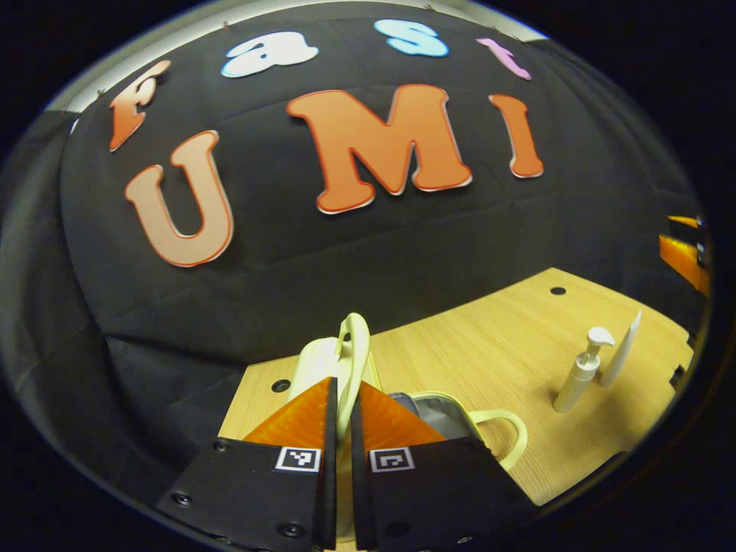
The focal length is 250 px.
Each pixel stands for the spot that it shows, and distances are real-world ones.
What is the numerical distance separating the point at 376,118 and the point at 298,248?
1.299ft

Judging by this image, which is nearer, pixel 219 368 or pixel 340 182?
pixel 340 182

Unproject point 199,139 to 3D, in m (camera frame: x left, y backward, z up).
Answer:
(0.378, -0.387, 0.370)

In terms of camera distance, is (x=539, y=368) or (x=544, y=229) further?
(x=544, y=229)

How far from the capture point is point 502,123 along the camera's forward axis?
504mm

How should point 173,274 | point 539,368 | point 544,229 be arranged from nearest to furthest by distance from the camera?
point 539,368, point 173,274, point 544,229

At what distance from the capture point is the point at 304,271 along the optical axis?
0.577 metres

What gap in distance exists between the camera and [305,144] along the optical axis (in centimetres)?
45.3

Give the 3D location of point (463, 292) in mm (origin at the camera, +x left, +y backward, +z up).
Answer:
(-295, -715, -55)

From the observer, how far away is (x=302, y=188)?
1.622ft

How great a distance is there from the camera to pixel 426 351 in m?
0.604

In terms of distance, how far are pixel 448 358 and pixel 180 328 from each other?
762 millimetres

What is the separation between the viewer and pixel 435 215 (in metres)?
0.592

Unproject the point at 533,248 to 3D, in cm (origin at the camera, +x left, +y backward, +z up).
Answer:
(-56.6, -69.6, 11.0)

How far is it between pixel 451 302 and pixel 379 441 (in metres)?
0.693

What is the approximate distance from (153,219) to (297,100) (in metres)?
0.486

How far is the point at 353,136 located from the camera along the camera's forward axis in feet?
1.519

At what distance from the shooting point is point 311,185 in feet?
1.624

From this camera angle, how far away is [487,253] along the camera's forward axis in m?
0.666

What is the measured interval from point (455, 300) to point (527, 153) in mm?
587

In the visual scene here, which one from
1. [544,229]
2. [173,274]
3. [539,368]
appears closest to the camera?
[539,368]

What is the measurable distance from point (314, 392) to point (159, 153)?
2.297 ft

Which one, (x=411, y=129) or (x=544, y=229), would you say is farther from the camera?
(x=544, y=229)
